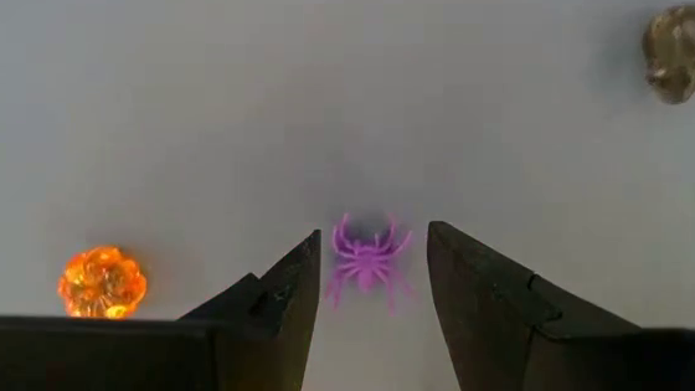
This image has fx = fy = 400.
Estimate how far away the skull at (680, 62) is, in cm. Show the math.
Real size: about 2.7 cm
Edge pixels: (680, 5), (680, 103)
Size in pixels = 103 - 5 = 98 px
Depth = focal length * real size / size in pixels = 400 * 2.7 / 98 = 11.0 cm
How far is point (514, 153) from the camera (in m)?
0.12
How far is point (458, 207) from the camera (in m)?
0.12
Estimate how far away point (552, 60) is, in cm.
11.7
